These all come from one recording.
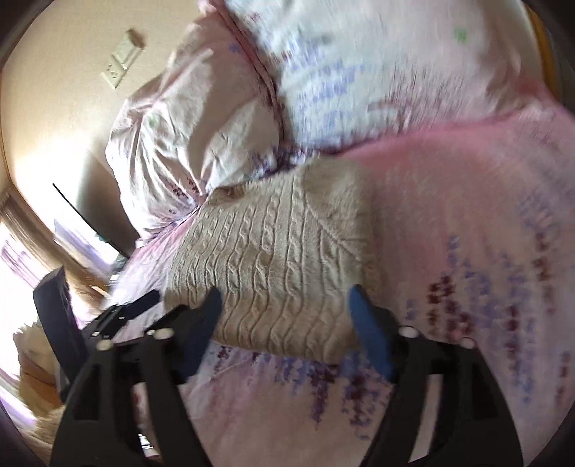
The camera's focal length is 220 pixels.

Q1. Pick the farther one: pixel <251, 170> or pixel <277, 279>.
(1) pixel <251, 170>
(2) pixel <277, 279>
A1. 1

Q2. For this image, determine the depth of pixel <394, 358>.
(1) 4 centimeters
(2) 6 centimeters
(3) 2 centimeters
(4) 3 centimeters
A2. 2

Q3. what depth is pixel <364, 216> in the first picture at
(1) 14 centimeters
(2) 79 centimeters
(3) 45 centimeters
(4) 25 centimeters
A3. 1

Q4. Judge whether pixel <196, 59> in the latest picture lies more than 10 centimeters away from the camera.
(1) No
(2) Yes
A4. 2

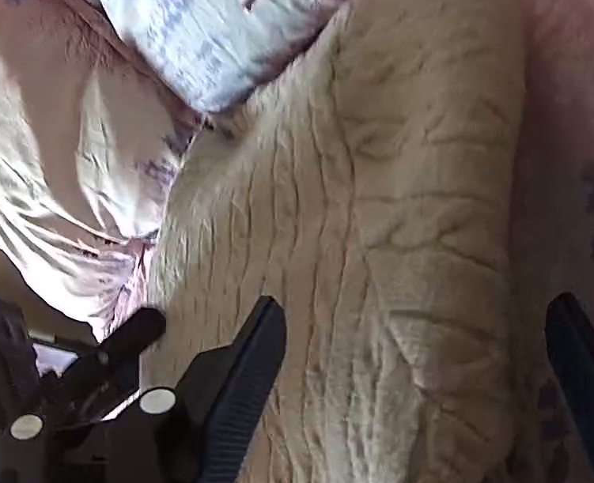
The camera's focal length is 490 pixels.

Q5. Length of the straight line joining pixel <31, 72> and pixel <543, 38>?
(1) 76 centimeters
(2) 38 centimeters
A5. 2

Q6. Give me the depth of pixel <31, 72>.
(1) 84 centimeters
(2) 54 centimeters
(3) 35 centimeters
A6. 3

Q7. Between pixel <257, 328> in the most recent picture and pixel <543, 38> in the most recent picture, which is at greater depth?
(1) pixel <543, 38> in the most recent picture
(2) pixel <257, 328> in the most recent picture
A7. 1

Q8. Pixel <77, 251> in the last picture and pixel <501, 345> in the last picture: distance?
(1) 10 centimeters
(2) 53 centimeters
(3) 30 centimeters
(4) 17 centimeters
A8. 2

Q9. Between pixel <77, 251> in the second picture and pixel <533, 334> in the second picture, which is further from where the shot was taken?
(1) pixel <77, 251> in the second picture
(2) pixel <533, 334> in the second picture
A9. 1

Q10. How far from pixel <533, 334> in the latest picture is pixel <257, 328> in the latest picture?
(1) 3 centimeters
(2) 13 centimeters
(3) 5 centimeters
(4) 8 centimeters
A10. 4

